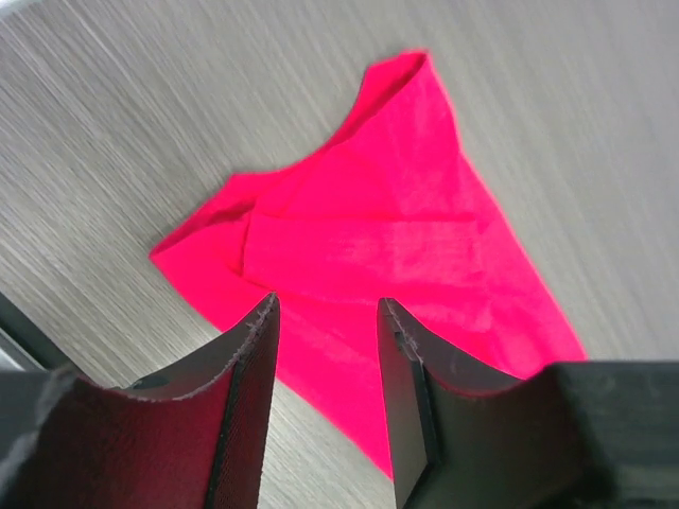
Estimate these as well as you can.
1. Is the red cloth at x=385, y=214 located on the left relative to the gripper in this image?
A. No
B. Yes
A
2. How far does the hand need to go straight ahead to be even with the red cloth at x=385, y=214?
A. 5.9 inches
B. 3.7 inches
A
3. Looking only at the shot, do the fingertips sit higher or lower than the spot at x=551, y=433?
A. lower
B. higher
B
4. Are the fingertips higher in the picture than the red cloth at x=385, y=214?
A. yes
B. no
B
